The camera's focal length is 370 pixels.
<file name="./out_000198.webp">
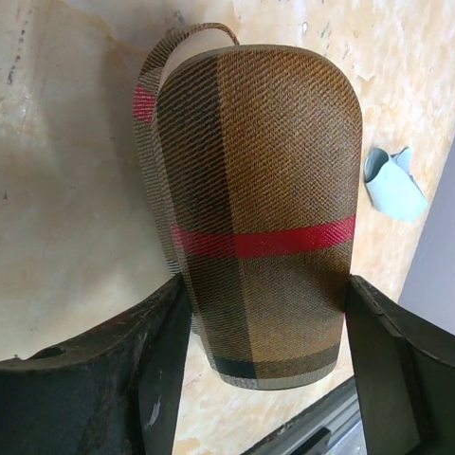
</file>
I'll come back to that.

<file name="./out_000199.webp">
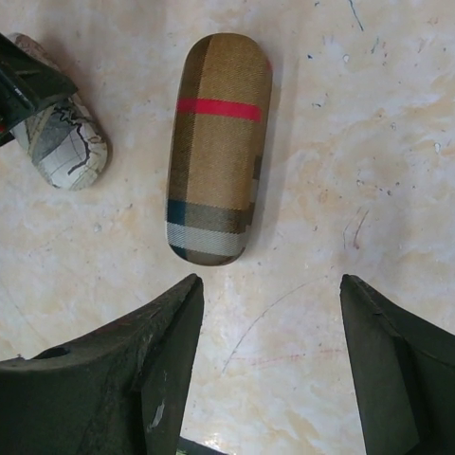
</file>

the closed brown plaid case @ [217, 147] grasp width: 63 mm
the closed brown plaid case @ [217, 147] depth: 242 mm
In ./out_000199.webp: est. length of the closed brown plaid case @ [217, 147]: 158 mm
